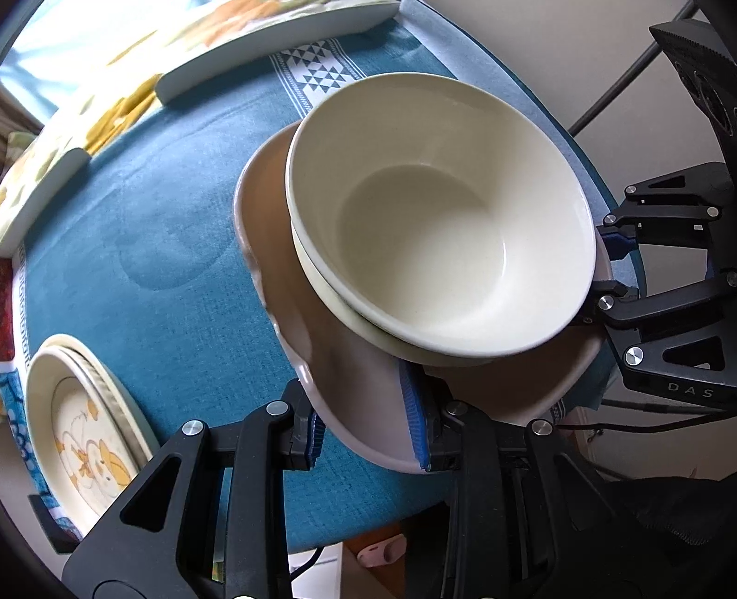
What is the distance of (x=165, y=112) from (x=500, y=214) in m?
0.297

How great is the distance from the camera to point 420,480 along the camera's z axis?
14.4 centimetres

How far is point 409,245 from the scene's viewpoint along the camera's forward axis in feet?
0.412

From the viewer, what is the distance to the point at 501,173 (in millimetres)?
121

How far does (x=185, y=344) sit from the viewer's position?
0.498ft

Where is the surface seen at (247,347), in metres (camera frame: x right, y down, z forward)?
(-0.070, 0.029, 0.154)

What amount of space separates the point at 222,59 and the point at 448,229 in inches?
10.14

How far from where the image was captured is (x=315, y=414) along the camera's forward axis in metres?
0.079

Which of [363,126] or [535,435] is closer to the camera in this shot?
[535,435]

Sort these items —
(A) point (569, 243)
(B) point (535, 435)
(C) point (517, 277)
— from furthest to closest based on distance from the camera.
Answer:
(C) point (517, 277)
(A) point (569, 243)
(B) point (535, 435)

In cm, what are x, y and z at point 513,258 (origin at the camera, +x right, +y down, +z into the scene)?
(7.0, -1.9, 12.4)

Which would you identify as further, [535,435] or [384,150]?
[384,150]

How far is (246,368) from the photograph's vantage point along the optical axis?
15.2cm

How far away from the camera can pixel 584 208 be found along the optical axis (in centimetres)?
8.7

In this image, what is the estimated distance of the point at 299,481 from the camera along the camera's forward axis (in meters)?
0.142

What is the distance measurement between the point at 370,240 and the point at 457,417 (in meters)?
0.080

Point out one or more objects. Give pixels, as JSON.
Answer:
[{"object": "pinkish wavy-edged plate", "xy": [349, 369]}]

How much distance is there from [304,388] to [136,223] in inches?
7.83
